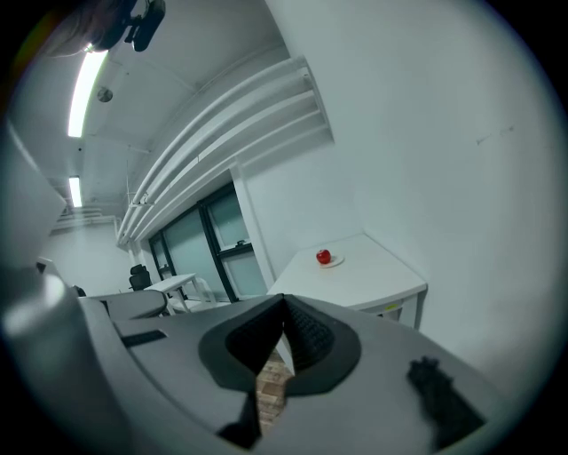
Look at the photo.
I wonder if the table at pixel (373, 276) is further away from the camera than the surface at (226, 242). Reply YES or NO.
Answer:
NO.
Range to the surface at (221, 297)? (in centimetres)
Answer:
Its depth is about 206 centimeters.
Along the viewing direction, how far away is the apple at pixel (324, 257)? (in centimetres)
Answer:
I'd say 67 centimeters.
The surface at (196, 177) is how far from the camera? (in centimetres)
Answer:
It's roughly 149 centimeters from the lens.
Would you say the surface at (172, 150) sits under 200 centimeters away from the camera? Reply YES or NO.
Answer:
YES.
How far off is the surface at (223, 155) from whoever took this picture? (in centimetres)
Answer:
About 132 centimeters from the camera.
Tell me the distance from the viewpoint to the surface at (221, 135). (in centimetres)
Answer:
Approximately 101 centimeters.
